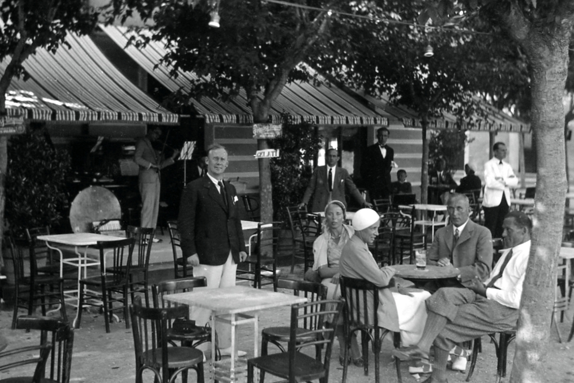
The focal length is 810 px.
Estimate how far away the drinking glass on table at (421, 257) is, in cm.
729.7
